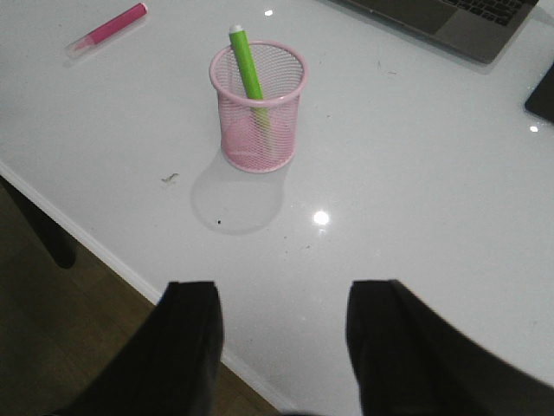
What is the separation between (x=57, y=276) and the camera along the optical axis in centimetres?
123.1

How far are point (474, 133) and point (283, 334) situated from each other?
0.323m

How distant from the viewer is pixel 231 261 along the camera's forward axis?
1.280 feet

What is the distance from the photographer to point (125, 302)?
1.193m

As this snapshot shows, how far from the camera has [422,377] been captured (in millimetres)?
80

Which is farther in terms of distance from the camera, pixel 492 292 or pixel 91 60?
pixel 91 60

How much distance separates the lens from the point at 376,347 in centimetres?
8.8

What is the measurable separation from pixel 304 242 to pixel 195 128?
18.6 cm

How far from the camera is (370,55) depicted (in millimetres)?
569

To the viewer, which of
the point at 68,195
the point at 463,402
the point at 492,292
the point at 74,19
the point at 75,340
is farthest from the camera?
the point at 75,340

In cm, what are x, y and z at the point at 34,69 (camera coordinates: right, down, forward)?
(-29.6, -15.8, 53.0)

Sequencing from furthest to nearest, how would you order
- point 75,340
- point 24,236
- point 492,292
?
point 24,236 > point 75,340 > point 492,292

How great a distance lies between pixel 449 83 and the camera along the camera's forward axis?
0.543 m

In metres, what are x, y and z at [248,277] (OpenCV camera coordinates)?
(-0.023, 0.071, 0.382)

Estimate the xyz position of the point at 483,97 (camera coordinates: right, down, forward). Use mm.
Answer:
(258, -124, 530)

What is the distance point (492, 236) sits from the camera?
0.416 m

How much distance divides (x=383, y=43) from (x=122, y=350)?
58.2 cm

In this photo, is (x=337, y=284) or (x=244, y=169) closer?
(x=337, y=284)

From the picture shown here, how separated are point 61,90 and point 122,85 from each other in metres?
0.069

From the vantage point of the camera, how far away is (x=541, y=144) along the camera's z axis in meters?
0.488

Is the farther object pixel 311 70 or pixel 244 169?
pixel 311 70

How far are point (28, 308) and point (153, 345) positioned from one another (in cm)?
129.5

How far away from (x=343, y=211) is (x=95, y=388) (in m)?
0.365
